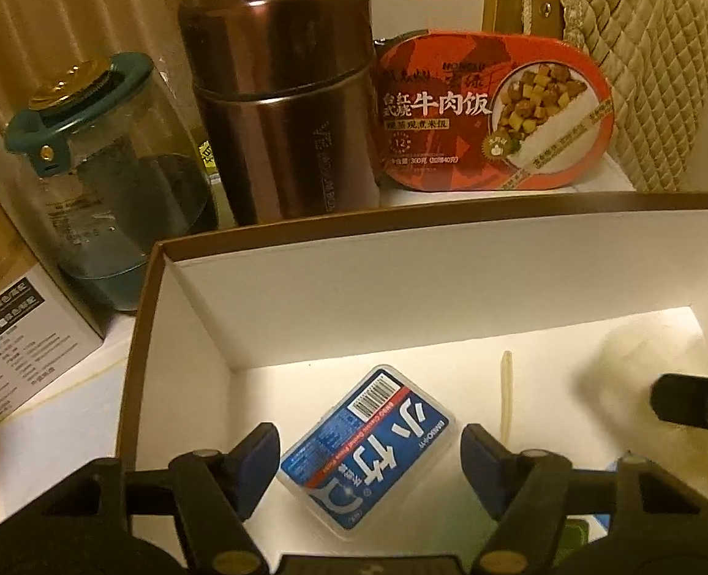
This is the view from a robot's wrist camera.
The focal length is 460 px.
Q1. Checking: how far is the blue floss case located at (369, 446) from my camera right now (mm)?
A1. 213 mm

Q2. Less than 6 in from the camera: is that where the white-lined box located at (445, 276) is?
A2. no

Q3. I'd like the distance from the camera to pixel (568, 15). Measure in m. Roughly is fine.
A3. 0.34 m

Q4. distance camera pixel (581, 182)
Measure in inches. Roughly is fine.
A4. 15 in

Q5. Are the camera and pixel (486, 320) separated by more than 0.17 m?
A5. yes

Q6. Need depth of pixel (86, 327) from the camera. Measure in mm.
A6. 281 mm

